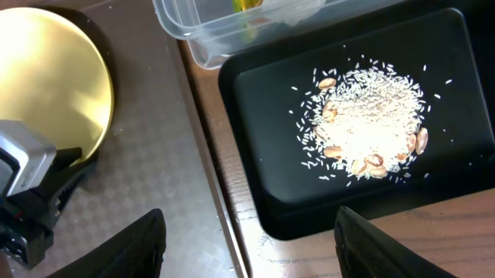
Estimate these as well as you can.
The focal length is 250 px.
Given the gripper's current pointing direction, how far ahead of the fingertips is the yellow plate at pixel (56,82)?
~21 cm
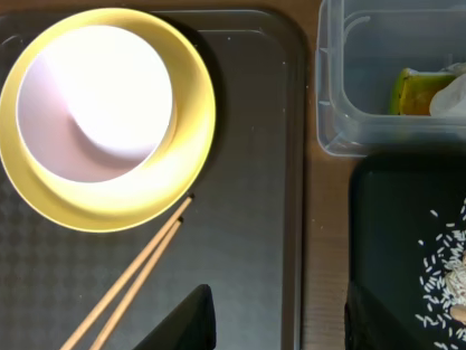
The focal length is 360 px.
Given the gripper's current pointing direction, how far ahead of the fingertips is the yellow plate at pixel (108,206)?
~20 cm
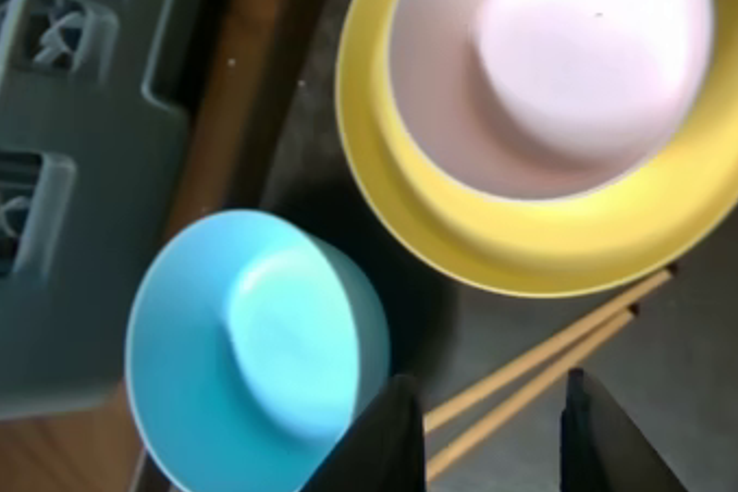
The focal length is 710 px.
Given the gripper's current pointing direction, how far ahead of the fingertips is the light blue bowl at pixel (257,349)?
~20 cm
